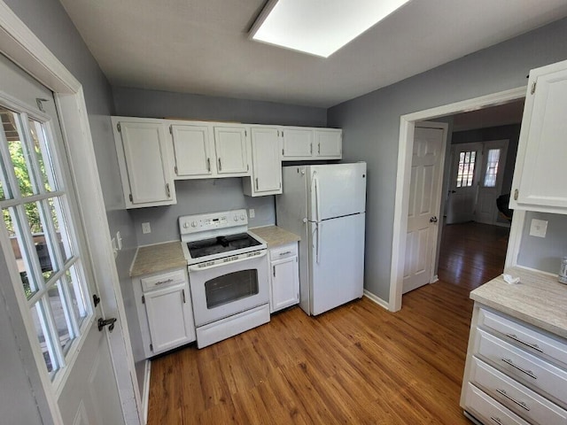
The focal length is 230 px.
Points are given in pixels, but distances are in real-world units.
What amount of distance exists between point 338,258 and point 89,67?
2525 mm

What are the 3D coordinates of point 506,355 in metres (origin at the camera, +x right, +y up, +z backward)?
(1.21, -0.78, -1.25)

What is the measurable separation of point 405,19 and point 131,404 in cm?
273

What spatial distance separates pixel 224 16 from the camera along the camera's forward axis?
1184 millimetres

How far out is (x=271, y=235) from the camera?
2641mm

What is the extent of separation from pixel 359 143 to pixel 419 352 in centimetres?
220

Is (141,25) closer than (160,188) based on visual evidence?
Yes

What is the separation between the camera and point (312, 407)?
5.26 ft

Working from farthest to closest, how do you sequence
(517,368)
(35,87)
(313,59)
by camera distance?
1. (313,59)
2. (517,368)
3. (35,87)

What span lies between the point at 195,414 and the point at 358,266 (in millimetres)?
2006

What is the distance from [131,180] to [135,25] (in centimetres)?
113

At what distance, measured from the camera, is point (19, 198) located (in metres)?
0.71

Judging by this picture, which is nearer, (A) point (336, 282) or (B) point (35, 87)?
(B) point (35, 87)

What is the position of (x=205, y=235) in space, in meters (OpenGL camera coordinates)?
(-0.87, -0.25, -2.55)

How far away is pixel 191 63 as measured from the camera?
1682mm

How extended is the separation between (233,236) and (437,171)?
103 inches

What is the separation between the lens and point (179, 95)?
2.29 metres

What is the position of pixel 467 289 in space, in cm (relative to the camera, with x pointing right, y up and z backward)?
(236, -98, -296)

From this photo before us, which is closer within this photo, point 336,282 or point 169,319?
point 169,319

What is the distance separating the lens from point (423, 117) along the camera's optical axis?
6.73 feet

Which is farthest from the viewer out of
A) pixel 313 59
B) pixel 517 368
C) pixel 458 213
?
pixel 458 213

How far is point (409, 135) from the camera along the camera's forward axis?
7.30 ft

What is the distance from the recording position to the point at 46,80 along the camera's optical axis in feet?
2.99
